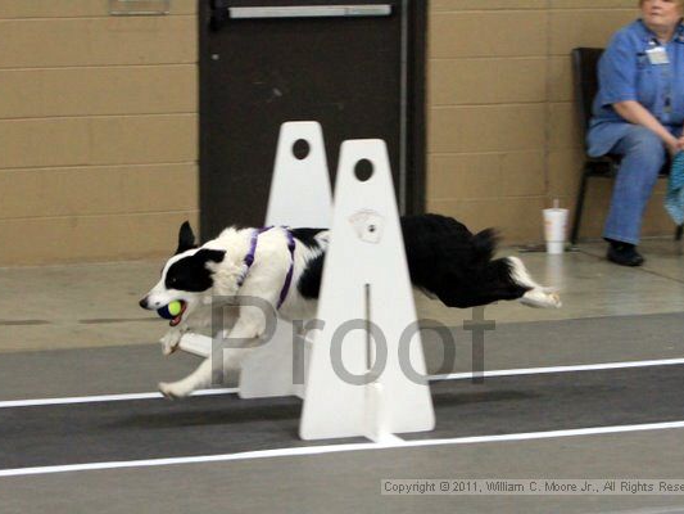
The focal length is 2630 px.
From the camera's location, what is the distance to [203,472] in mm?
9334

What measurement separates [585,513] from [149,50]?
26.0 feet

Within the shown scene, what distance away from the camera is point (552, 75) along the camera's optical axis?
17280 mm

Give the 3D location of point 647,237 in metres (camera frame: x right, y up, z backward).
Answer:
(2.08, 0.14, -17.90)

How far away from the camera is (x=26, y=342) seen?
13071mm

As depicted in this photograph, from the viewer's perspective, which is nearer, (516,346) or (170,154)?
(516,346)

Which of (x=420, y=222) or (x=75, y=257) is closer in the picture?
(x=420, y=222)

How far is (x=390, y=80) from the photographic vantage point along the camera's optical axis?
55.8ft

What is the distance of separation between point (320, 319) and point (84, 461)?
3.47ft

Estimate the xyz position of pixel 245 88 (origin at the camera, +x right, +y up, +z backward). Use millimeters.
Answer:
(-604, 1059, -16537)

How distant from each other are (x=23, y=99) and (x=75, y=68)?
36 cm

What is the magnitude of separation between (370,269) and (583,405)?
1501 millimetres

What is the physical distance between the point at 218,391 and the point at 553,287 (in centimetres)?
418

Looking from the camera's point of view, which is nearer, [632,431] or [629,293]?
[632,431]

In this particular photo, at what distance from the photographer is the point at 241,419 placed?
10.7m

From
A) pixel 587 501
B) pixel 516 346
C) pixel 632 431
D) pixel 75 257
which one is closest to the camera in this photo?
pixel 587 501

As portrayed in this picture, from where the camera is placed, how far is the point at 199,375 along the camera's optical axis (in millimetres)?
9946

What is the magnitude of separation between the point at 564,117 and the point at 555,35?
563 millimetres

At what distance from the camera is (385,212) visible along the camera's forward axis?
9886mm

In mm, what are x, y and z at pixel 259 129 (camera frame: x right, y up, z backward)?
(-520, 808, -16666)

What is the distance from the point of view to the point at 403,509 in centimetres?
861

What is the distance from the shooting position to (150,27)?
15877mm

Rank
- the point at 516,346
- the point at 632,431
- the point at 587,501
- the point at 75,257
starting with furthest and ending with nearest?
the point at 75,257 > the point at 516,346 > the point at 632,431 > the point at 587,501
